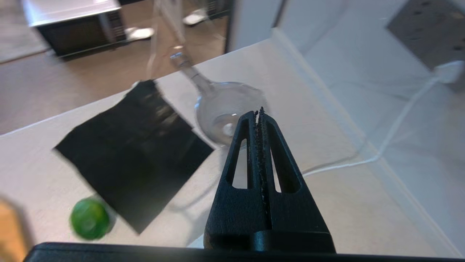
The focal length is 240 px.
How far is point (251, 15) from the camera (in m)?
0.849
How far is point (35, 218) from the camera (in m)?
0.455
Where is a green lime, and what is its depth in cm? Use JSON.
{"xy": [90, 218], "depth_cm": 43.0}
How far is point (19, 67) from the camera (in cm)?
149.2
